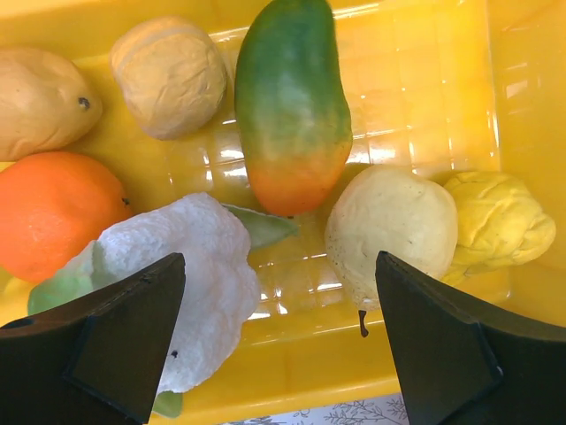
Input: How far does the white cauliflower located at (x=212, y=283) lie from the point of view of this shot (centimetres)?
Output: 16.7 cm
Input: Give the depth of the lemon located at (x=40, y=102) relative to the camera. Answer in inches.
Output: 6.9 in
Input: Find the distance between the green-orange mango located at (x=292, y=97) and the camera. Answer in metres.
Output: 0.164 m
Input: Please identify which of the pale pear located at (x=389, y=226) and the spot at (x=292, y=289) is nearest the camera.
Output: the pale pear located at (x=389, y=226)
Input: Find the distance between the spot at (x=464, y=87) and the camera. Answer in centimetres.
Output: 23.1 cm
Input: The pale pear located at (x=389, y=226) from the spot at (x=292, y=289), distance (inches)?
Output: 4.0 in
